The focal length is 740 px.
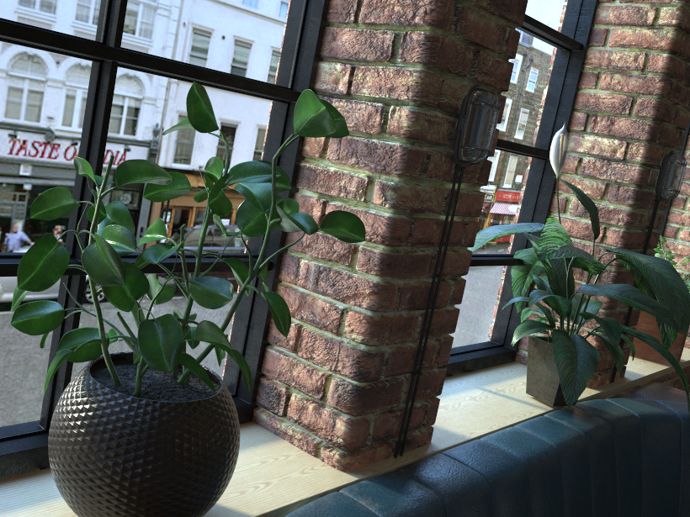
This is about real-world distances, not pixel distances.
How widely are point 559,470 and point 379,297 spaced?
2.42ft

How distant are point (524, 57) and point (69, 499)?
172cm

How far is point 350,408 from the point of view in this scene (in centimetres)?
140

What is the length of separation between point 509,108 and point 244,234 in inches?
47.5

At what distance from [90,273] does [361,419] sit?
2.34ft

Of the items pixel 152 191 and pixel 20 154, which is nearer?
pixel 20 154

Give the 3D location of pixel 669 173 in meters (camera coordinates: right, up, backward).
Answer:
(0.97, 0.26, -2.35)

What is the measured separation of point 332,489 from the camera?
1.34 m

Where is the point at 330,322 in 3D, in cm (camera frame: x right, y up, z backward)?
(-3, -12, -142)

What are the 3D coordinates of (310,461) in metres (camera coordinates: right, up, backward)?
(-0.07, -0.39, -1.43)

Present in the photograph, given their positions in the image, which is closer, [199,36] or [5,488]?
[5,488]

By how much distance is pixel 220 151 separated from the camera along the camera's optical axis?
1.36m

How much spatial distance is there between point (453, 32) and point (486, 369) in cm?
128

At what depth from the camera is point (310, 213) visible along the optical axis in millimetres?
1455

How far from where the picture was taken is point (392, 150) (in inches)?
52.6

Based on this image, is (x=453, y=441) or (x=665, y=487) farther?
(x=665, y=487)

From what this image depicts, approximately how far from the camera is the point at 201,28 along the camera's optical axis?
1254mm

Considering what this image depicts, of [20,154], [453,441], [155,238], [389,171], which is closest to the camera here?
[20,154]

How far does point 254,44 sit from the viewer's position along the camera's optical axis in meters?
1.36

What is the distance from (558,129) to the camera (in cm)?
240

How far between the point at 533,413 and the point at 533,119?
0.87 meters

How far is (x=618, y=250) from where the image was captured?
188 centimetres

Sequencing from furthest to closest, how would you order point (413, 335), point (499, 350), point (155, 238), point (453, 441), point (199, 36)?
1. point (499, 350)
2. point (453, 441)
3. point (413, 335)
4. point (199, 36)
5. point (155, 238)
